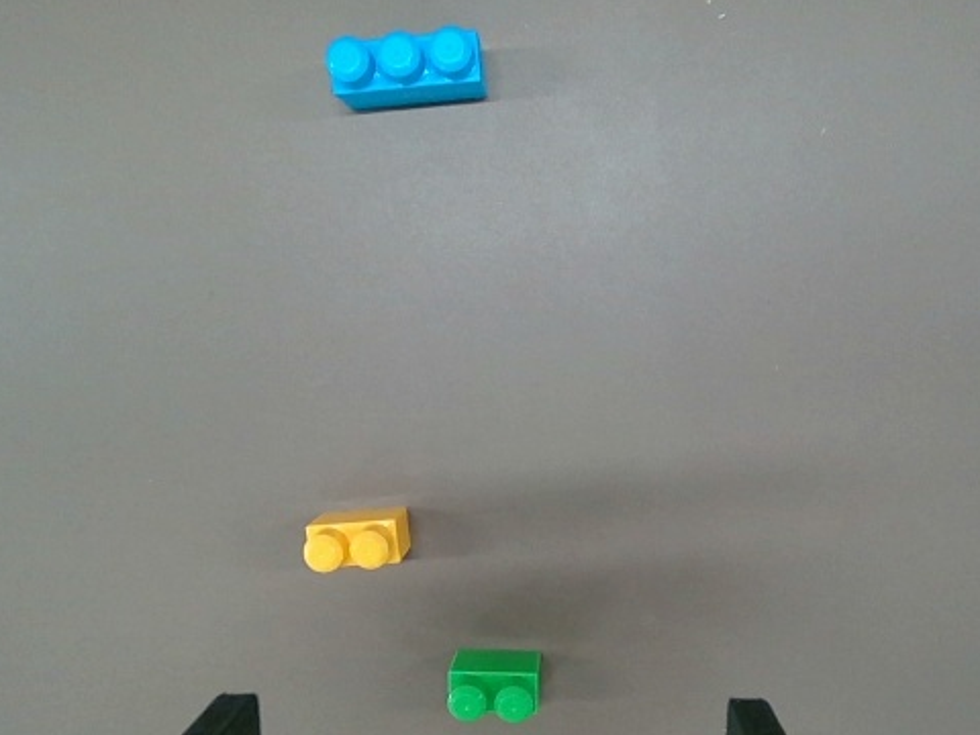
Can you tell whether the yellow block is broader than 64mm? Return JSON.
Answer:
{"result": false}
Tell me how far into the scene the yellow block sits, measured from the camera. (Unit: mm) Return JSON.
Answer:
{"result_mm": 523}
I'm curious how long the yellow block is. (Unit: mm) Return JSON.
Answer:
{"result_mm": 69}
